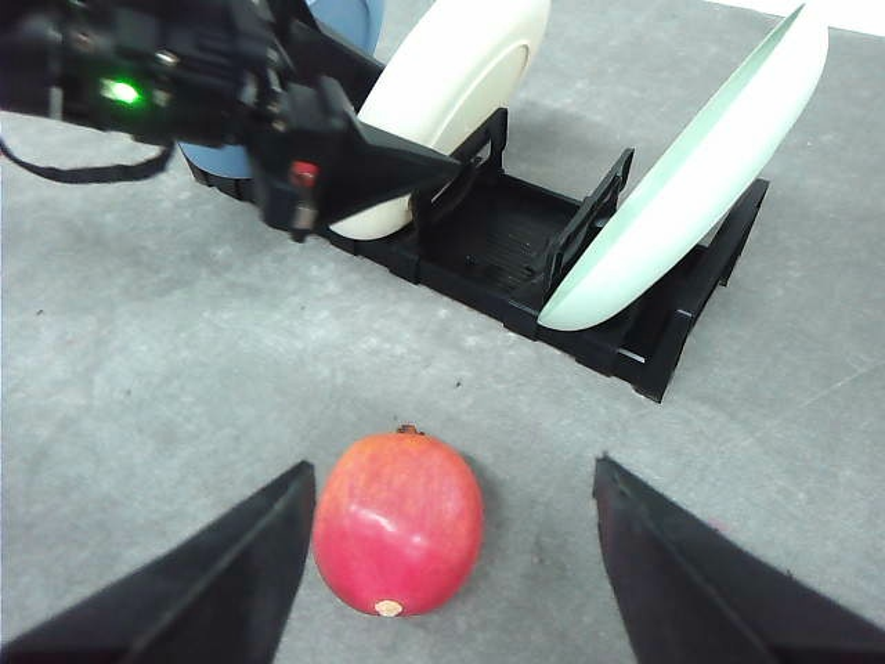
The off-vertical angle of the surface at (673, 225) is 13 deg.
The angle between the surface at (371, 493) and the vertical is 84 deg.
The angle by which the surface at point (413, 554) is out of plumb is 47 deg.
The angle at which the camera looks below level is 53 deg.
